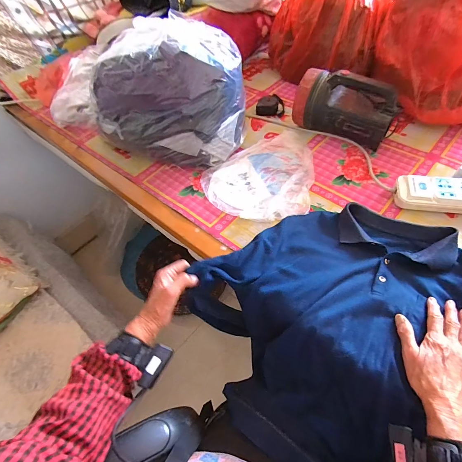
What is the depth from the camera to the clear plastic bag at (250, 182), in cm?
66.1
